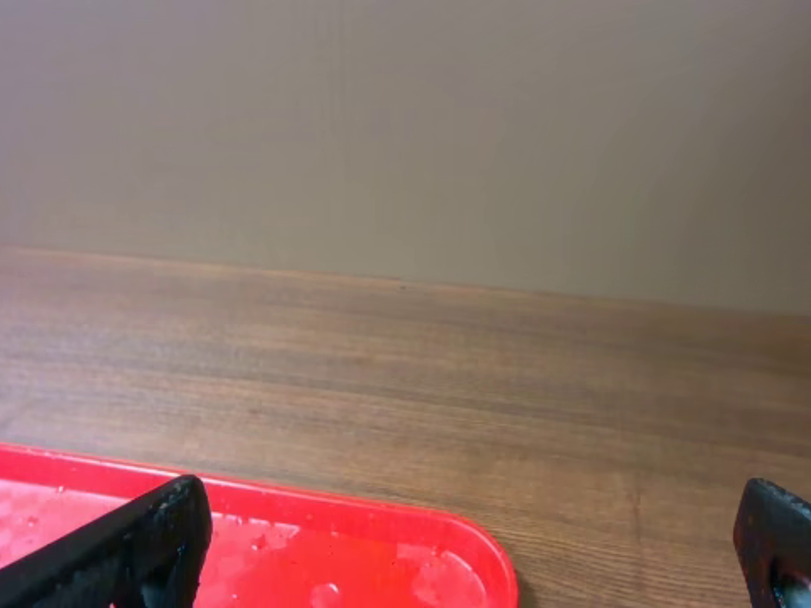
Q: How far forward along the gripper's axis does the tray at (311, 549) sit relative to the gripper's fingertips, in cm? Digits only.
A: 14.2
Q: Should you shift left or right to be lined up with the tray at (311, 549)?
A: left
